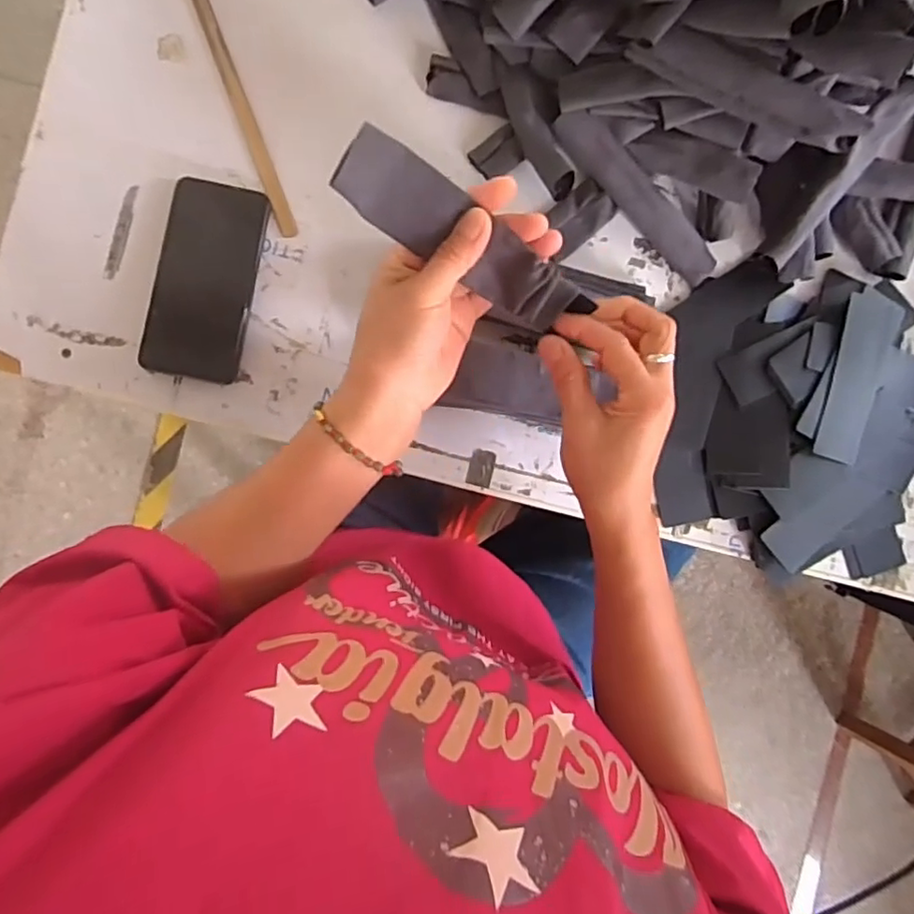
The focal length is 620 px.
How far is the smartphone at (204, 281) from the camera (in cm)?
52.0
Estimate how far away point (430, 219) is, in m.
0.36
